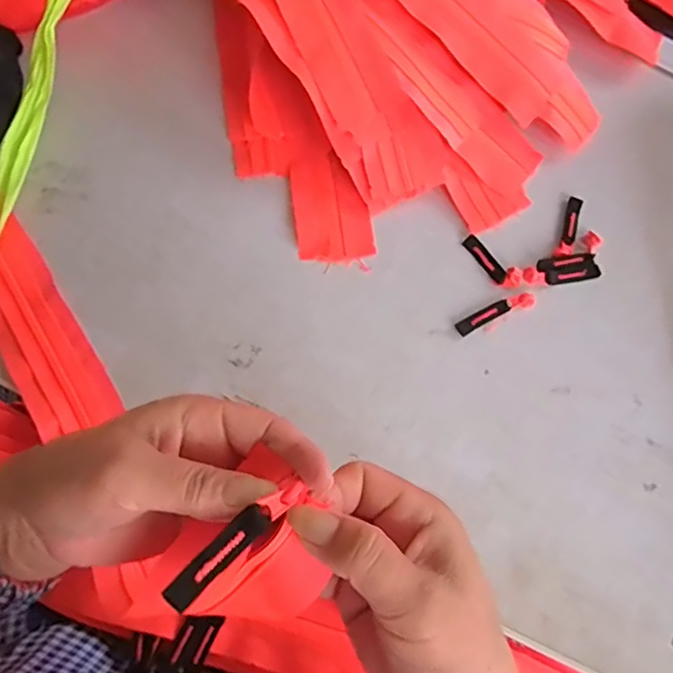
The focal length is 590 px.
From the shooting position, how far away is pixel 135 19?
1.809 ft

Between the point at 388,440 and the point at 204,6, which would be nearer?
the point at 388,440

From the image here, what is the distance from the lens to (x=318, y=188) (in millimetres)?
508

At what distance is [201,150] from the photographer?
20.75 inches

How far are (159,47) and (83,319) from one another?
10.41 inches

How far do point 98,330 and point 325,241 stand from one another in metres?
0.20

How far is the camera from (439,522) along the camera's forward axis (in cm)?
24.8

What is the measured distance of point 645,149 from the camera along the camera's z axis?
53.9 centimetres

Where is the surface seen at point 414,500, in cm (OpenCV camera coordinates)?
(3.3, 7.1, 25.5)

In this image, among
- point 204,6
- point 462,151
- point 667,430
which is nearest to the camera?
point 667,430

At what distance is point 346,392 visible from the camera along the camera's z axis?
458mm

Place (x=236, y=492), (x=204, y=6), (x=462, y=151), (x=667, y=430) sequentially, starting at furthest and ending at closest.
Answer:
(x=204, y=6)
(x=462, y=151)
(x=667, y=430)
(x=236, y=492)

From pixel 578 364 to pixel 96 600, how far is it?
39.0 centimetres

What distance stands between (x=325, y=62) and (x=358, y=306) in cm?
19.8

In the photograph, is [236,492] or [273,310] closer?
[236,492]

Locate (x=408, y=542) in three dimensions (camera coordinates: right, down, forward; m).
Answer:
(0.030, 0.087, 0.249)

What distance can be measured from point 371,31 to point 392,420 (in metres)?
0.31

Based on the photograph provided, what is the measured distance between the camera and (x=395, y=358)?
466 mm

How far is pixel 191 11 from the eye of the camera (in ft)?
1.84

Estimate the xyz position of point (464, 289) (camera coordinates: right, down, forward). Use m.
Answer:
(0.103, -0.038, 0.478)

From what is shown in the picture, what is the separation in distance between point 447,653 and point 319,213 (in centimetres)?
36.2

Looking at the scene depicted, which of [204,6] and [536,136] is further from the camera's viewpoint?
[204,6]

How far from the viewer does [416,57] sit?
48.3 cm
